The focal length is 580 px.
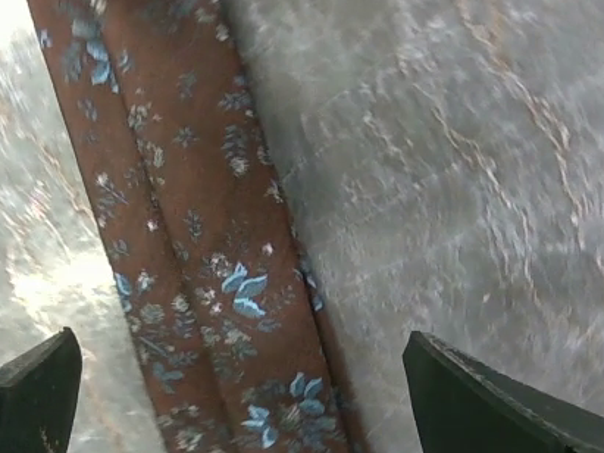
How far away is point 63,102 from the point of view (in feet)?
0.50

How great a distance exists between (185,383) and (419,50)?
111 mm

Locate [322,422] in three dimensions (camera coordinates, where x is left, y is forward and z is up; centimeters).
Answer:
(-0.6, 15.9, -5.5)

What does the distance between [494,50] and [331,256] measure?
6.7 cm

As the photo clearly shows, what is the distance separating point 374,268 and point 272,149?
4.4 centimetres

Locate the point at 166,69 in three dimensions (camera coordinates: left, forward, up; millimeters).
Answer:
(34, 143, 39)

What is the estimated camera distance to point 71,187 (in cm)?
16.2

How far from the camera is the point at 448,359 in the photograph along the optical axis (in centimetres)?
12.8

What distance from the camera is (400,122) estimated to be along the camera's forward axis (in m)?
0.16

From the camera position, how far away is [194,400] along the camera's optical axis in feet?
0.54

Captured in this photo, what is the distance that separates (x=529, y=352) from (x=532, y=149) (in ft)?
0.19

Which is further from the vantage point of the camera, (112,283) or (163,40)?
(112,283)

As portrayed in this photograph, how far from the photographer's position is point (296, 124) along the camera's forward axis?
0.16 m

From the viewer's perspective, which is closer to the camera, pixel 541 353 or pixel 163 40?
pixel 163 40

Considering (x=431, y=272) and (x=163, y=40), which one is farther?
(x=431, y=272)

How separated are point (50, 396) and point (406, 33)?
0.12 meters

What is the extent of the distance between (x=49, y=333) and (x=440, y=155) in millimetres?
126

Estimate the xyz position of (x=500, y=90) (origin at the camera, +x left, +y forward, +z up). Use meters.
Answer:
(-0.050, 0.155, 0.034)

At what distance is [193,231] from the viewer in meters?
0.15

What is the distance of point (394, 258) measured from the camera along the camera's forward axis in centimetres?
16.3

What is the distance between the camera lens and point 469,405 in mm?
108
